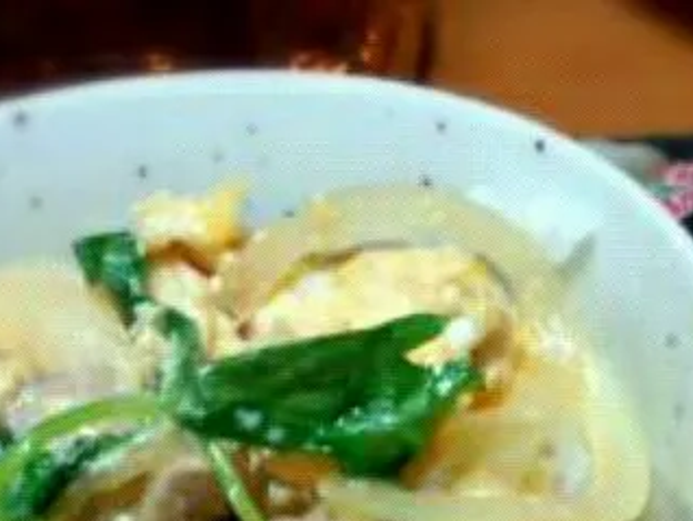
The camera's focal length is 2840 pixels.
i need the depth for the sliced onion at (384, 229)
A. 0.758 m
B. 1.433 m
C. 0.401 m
C

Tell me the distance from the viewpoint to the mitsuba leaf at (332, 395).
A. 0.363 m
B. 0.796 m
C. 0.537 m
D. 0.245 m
A

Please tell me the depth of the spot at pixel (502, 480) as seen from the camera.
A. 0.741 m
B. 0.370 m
B

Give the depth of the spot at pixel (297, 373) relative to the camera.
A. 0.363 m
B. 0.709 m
A

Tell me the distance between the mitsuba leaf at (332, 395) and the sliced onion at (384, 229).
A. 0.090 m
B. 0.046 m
B

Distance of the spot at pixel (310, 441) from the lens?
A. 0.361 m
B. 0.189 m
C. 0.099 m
A

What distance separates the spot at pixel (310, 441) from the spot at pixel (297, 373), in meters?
0.009 m

